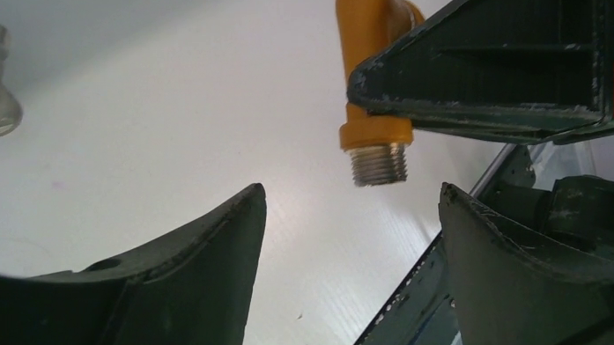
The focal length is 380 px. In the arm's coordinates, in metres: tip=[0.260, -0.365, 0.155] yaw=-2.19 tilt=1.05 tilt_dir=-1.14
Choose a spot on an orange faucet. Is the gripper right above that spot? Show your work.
Orange faucet: pixel (378, 17)
Where the gripper would land: (218, 169)
Offset right in the picture ~ 0.004 m
Offset up in the picture ~ 0.067 m
Picture right, in the arm's axes = (cos(yaw), sin(yaw)) = (cos(-2.19), sin(-2.19)) = (-0.580, -0.814)
Picture up, in the arm's axes = (-sin(yaw), cos(yaw)) = (0.814, -0.580)
Move = offset right * picture right + offset up * picture up = 0.004 * (-0.580, -0.814) + 0.067 * (0.814, -0.580) = (0.052, -0.042) m
Goal = tip + move = (0.260, -0.365) + (0.052, -0.042) = (0.312, -0.407) m
Distance to move = sqrt(0.052**2 + (-0.042)**2) = 0.067 m
Lined up (within 0.02 m)? 0.067 >= 0.02, so no
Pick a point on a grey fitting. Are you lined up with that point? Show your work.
Grey fitting: pixel (0, 105)
Where the gripper would land: (218, 169)
Offset right in the picture ~ -0.108 m
Offset up in the picture ~ 0.037 m
Picture right, in the arm's axes = (cos(yaw), sin(yaw)) = (cos(-2.19), sin(-2.19)) = (-0.580, -0.814)
Picture up, in the arm's axes = (-sin(yaw), cos(yaw)) = (0.814, -0.580)
Move = offset right * picture right + offset up * picture up = -0.108 * (-0.580, -0.814) + 0.037 * (0.814, -0.580) = (0.093, 0.066) m
Goal = tip + move = (0.260, -0.365) + (0.093, 0.066) = (0.353, -0.299) m
Distance to move = sqrt(0.093**2 + 0.066**2) = 0.114 m
Lined up (within 0.02 m)? 0.114 >= 0.02, so no
